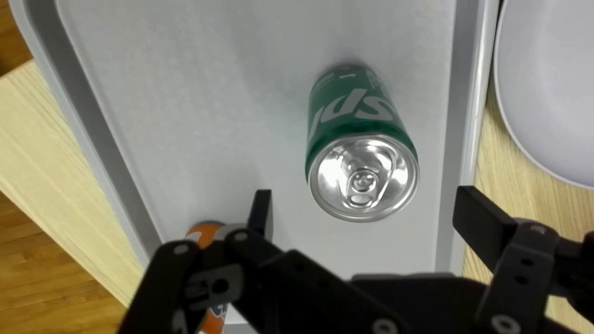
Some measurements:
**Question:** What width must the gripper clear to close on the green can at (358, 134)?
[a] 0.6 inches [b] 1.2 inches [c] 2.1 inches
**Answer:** c

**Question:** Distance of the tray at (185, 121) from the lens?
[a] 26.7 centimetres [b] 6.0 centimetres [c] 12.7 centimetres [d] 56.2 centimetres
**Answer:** a

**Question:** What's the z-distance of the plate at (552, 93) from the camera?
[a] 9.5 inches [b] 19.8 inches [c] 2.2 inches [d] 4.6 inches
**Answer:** a

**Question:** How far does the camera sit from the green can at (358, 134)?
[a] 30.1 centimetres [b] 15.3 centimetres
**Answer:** b

